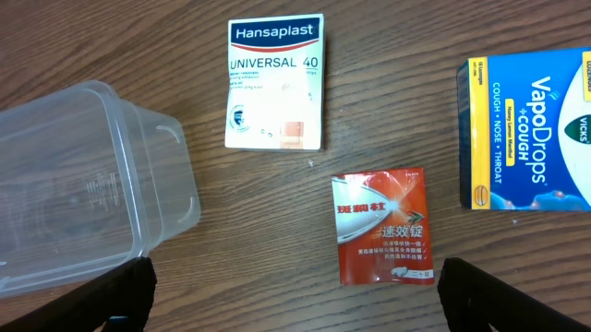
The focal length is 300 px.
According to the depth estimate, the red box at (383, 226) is 9.0 inches from the camera.
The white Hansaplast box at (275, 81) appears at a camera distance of 9.3 inches.
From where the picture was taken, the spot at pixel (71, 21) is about 12.9 inches away.
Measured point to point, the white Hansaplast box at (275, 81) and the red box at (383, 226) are 5.5 inches apart.
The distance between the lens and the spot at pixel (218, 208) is 11.5 inches.
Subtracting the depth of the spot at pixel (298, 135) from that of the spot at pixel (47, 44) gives 3.9 inches.
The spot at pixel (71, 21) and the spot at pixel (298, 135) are 11.8 inches apart.
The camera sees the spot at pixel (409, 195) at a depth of 8.8 inches.
